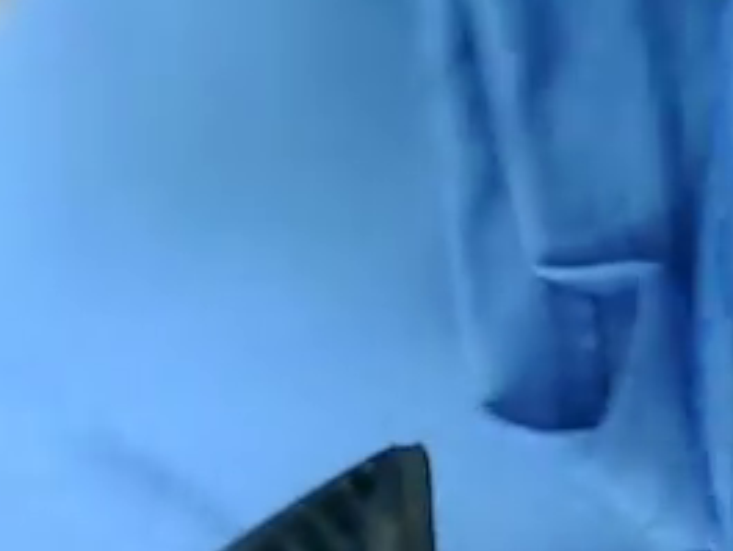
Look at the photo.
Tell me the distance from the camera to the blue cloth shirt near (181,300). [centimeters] 15.5
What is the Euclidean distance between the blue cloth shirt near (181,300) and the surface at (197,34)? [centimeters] 3.2
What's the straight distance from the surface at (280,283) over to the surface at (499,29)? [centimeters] 4.0
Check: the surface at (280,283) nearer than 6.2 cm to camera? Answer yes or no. no
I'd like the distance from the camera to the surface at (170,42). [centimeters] 14.5
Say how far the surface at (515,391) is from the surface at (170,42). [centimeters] 5.7
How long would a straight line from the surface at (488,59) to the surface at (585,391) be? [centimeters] 4.1
